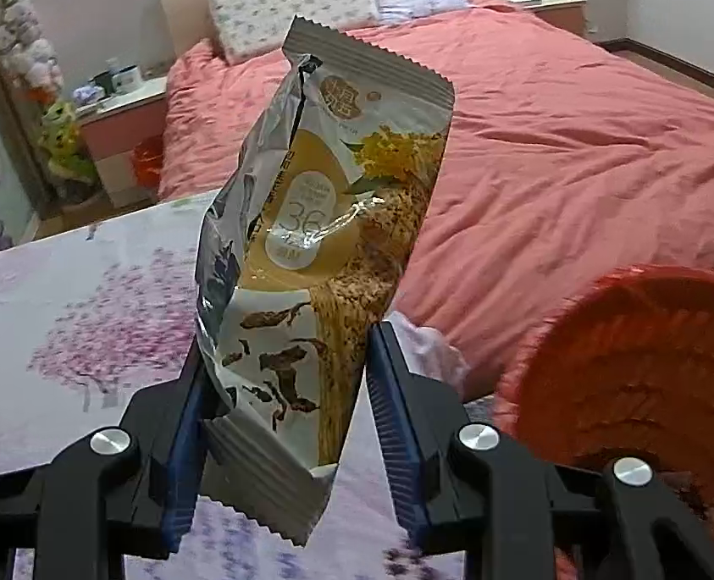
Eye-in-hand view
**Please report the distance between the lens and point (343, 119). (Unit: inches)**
4.5 in, roughly.

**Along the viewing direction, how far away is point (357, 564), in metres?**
I'd estimate 0.236 m.

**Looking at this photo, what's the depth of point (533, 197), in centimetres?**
Maybe 87.3 cm.

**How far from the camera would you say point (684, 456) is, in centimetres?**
The camera is 41.5 cm from point (684, 456).

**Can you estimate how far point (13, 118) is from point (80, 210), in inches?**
21.6 in

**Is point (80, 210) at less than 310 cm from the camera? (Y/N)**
Y

